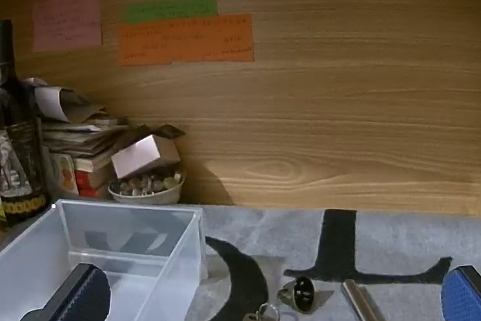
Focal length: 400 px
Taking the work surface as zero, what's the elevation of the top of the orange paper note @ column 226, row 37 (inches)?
9.6

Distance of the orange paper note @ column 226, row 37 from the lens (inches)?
20.2

